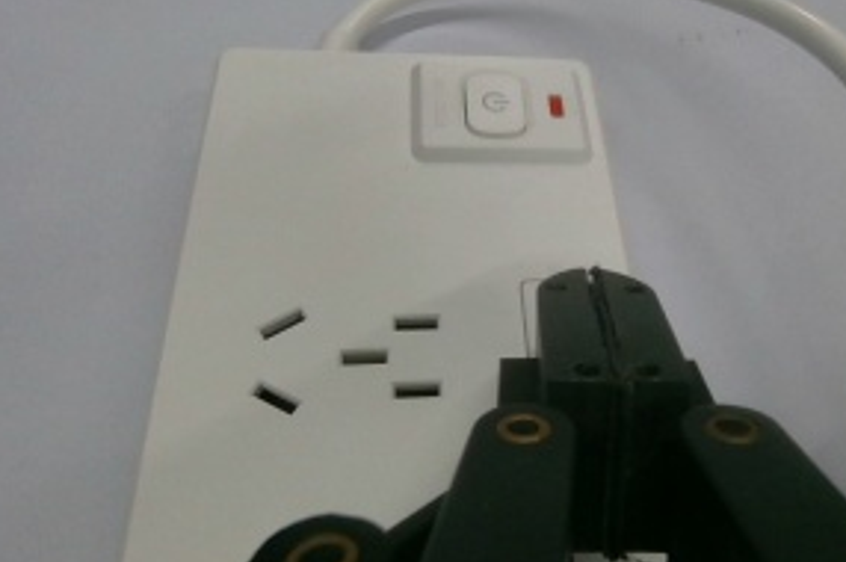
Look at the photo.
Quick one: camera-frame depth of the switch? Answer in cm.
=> The switch sits about 13.9 cm away.
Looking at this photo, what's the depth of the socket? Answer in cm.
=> I'd estimate 11.0 cm.
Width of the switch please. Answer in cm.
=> Something like 1.3 cm.
